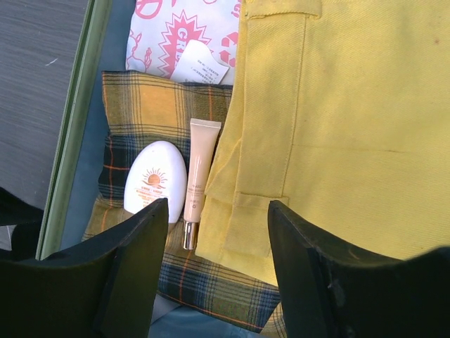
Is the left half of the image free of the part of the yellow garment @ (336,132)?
yes
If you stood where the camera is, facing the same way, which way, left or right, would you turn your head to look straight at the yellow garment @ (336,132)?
right
